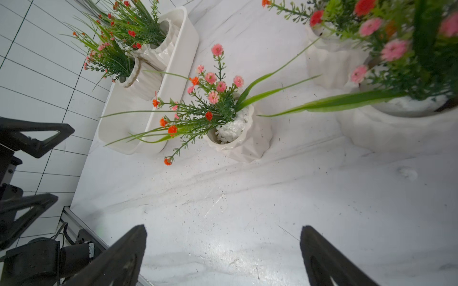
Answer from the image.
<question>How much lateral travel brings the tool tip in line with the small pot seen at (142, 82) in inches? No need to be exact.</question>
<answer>About 9in to the left.</answer>
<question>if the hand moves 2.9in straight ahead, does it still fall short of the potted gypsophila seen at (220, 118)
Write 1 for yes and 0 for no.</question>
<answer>1</answer>
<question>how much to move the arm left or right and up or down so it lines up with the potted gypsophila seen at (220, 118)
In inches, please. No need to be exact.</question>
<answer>The offset is 0in to the left and 1in up.</answer>
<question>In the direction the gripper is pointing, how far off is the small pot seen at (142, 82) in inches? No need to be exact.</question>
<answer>About 15in.</answer>
